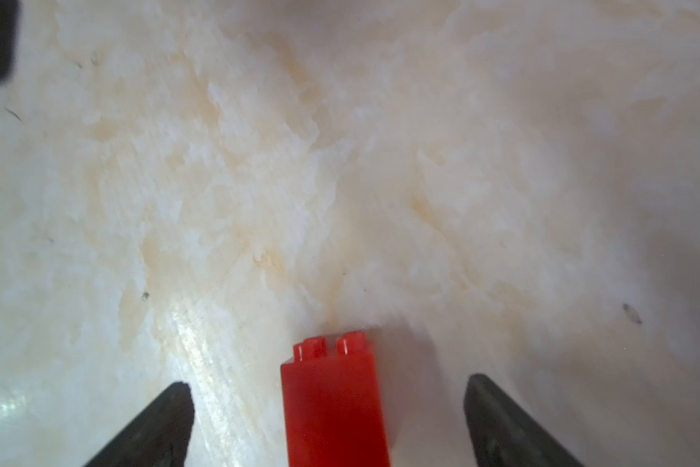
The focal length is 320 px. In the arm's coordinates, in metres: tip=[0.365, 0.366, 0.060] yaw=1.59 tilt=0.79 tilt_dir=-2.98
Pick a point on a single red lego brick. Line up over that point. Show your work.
Single red lego brick: at (336, 425)
Going straight down, the gripper lands at: (337, 389)
Offset right in the image ≈ 0.000 m
Offset up in the image ≈ -0.010 m
Image right, in the arm's axes = (cos(yaw), sin(yaw)) = (cos(1.59), sin(1.59)) = (-0.019, 1.000)
Image up, in the arm's axes = (-sin(yaw), cos(yaw)) = (-1.000, -0.019)
Move = offset right · image right + offset up · image up = 0.000 · (-0.019, 1.000) + (-0.010) · (-1.000, -0.019) = (0.010, 0.000) m
Goal = tip + move = (0.365, 0.366) + (0.010, 0.000) = (0.375, 0.366) m
Distance to move = √(0.010² + 0.000²) = 0.010 m
Lined up before the move (within 0.02 m)? 0.010 < 0.02, so yes
